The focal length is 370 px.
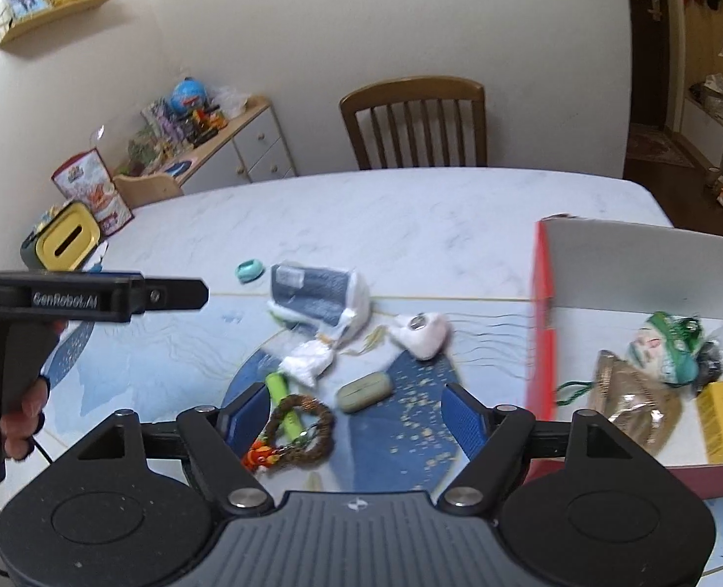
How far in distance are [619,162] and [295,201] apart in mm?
1192

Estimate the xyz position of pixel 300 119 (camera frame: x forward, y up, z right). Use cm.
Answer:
(124.0, 64.2, -22.1)

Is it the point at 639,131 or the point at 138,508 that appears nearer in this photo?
the point at 138,508

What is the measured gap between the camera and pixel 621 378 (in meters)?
0.242

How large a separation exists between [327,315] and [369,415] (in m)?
0.112

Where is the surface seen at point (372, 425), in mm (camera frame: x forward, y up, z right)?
(310, -116, 10)

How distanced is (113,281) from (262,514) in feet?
0.416

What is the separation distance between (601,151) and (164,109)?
1566mm

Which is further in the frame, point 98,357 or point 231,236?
point 231,236

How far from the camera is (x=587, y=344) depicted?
12.05 inches

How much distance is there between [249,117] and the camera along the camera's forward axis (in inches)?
43.12

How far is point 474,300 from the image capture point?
0.383 meters

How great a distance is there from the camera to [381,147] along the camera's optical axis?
115.1 cm

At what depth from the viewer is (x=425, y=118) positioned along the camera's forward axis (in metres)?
1.069

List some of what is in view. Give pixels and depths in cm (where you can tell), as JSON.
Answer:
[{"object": "bench", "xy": [408, 209], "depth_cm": 52.6}, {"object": "braided ring", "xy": [300, 430]}, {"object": "olive-green case", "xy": [364, 392], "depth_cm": 31.9}, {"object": "green tube", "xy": [275, 383]}, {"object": "red box", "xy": [645, 328], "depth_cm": 26.6}]

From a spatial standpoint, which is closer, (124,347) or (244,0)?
(124,347)

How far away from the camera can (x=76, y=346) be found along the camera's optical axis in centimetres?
49.7

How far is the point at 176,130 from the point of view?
3.474 feet
